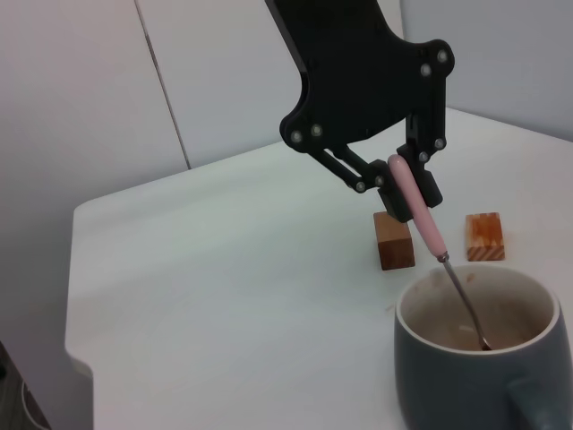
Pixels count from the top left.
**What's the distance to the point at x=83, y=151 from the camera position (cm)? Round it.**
80 centimeters

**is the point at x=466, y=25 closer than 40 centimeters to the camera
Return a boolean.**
false

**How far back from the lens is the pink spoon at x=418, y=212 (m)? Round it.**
0.29 meters

